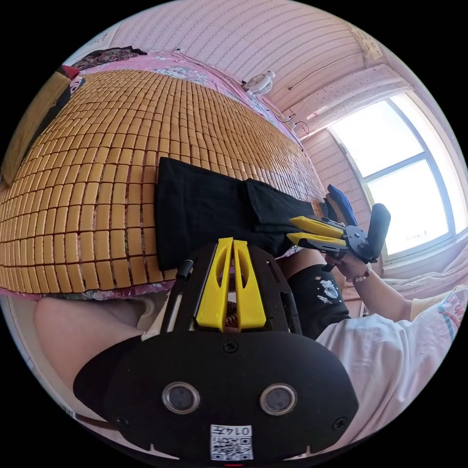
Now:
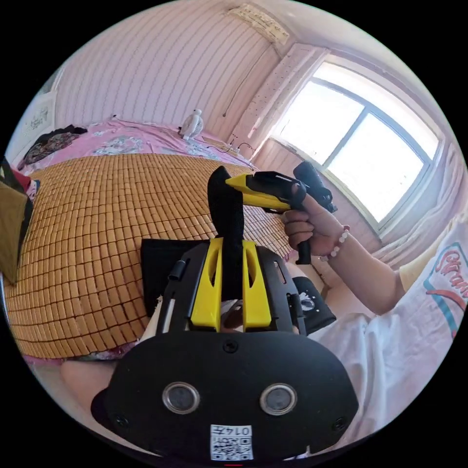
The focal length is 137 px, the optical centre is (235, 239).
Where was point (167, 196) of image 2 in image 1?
[229, 135]
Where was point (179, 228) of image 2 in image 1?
[238, 170]
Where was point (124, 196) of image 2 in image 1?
[186, 115]
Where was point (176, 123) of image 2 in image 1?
[239, 76]
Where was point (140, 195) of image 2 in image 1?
[202, 121]
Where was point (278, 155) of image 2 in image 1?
[328, 148]
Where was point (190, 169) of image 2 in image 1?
[253, 121]
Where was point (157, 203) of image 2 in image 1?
[219, 136]
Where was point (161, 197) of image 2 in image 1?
[224, 132]
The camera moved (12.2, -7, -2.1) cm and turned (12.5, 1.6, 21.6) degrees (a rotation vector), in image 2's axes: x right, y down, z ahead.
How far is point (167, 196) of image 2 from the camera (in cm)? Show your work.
Same point in image 1: (229, 135)
Lens distortion: too large to triangulate
Depth ≈ 49.2 cm
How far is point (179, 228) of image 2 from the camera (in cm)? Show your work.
Same point in image 1: (238, 170)
Lens distortion: too large to triangulate
Depth ≈ 42.1 cm
